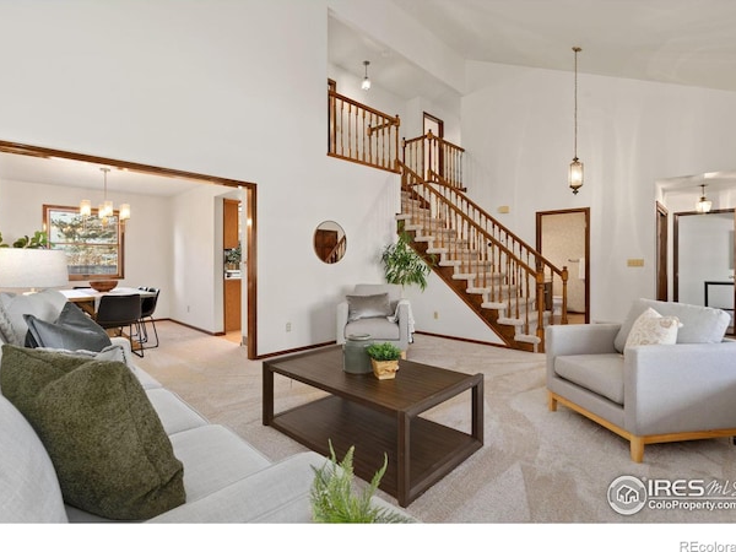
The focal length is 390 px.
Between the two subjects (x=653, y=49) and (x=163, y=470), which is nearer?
(x=163, y=470)

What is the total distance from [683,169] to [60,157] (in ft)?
24.4

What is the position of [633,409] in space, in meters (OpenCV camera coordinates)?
(1.44, 0.72, 2.11)

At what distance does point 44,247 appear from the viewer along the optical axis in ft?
12.9

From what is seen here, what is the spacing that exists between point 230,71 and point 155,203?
14.0 feet

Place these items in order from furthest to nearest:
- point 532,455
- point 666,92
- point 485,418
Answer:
point 666,92 > point 485,418 > point 532,455

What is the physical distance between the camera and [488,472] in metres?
2.01

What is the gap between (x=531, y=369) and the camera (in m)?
3.95

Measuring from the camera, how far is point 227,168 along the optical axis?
13.6ft

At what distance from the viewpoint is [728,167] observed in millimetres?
5187

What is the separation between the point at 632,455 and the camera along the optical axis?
6.99ft

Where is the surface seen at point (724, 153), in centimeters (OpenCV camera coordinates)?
(478, -164, 522)

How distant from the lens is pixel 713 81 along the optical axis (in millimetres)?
4734

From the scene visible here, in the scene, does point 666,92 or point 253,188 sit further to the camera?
point 666,92

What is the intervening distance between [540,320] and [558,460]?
283 centimetres

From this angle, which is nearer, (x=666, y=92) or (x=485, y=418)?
(x=485, y=418)

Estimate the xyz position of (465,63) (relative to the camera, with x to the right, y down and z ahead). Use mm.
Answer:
(1969, -4295, 7826)

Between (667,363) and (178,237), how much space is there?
7.37m

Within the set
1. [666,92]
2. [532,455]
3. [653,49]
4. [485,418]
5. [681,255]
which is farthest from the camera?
[681,255]

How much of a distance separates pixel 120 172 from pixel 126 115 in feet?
8.01

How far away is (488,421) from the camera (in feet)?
8.74

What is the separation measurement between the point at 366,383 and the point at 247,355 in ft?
9.18

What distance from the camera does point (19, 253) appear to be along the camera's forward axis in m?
2.65
